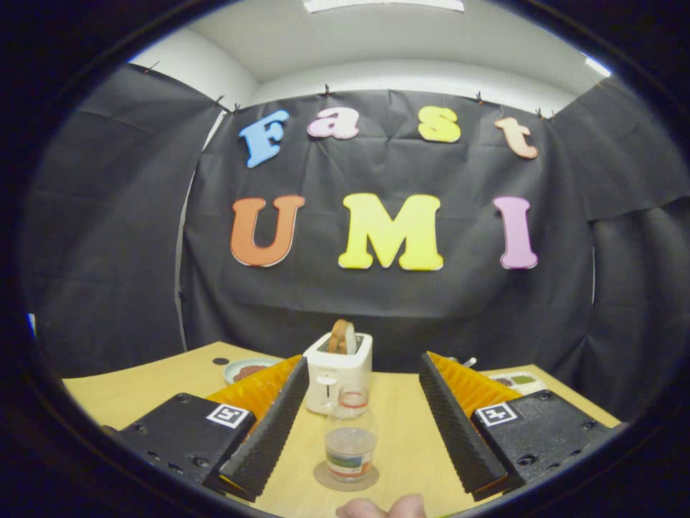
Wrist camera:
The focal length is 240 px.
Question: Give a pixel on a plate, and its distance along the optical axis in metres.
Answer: x=233, y=370, 0.52m

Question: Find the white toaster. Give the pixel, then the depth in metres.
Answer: x=338, y=375, 0.37m

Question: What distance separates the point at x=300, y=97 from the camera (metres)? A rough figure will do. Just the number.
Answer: 1.00

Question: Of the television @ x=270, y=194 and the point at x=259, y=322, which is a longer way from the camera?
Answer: television not visible

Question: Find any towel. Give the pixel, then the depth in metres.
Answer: not in frame

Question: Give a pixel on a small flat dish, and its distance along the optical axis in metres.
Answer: x=518, y=379, 0.41m

